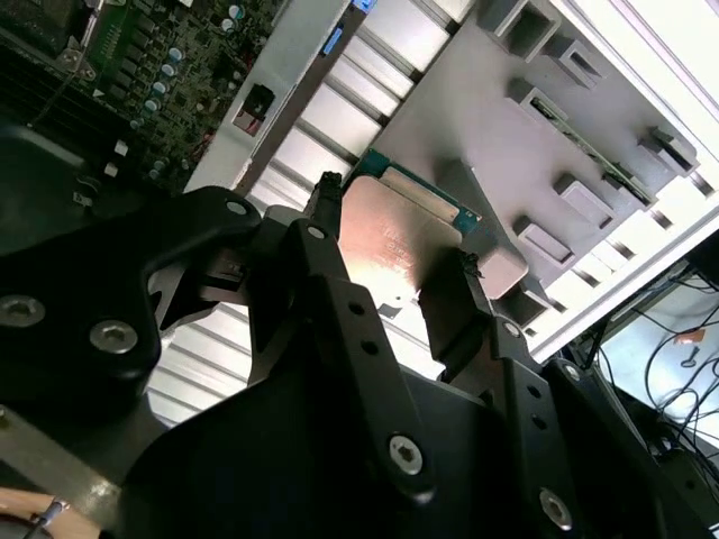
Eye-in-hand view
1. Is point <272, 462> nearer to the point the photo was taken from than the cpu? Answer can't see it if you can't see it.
yes
